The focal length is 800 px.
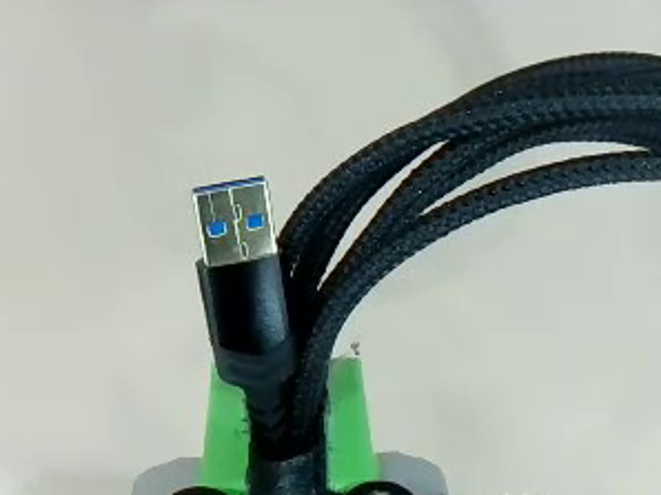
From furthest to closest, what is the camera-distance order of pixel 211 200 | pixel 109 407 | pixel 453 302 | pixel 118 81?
pixel 109 407, pixel 453 302, pixel 118 81, pixel 211 200

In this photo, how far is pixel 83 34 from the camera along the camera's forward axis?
0.287 m

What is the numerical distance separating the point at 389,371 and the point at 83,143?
15.7 centimetres

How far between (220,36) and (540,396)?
20.0 centimetres

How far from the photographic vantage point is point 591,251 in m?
0.310

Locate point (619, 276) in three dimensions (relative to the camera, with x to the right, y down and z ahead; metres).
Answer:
(0.118, 0.013, 0.313)

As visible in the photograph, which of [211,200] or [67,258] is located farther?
[67,258]

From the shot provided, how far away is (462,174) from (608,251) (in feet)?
0.644

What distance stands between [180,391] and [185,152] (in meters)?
0.110

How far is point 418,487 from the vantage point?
115mm

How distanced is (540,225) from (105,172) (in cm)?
17.2

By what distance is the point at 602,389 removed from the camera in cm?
33.5

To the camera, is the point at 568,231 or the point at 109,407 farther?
the point at 109,407

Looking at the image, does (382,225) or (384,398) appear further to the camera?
(384,398)

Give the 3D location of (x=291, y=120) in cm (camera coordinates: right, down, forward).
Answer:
(-1.4, -4.7, 29.6)

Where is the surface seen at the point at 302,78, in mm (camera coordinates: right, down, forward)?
(-10, -61, 289)

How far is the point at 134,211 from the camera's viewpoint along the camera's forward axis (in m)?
0.315

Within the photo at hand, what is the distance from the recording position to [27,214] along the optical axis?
31.8cm

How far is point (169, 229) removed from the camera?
0.317 metres

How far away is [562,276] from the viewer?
1.032ft

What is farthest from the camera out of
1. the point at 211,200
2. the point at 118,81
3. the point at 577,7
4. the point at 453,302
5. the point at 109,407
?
the point at 109,407

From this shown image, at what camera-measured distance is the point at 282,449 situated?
13.9 cm

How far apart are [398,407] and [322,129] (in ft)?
0.415
